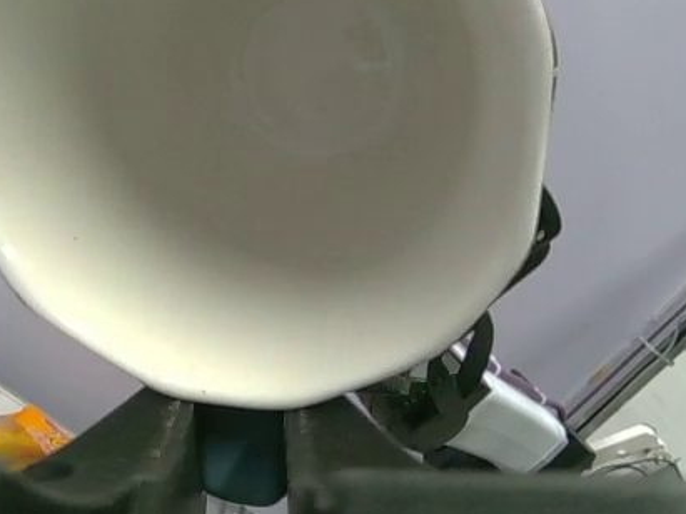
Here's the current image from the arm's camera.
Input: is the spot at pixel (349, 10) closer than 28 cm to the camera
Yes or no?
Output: Yes.
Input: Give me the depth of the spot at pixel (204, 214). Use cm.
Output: 11.8 cm.
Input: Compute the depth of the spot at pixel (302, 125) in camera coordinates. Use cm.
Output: 12.5 cm.
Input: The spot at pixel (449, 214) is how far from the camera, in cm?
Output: 10.5 cm.
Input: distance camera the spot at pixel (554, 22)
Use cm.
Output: 68.0 cm.
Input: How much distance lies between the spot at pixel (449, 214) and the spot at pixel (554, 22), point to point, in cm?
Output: 64.9 cm.
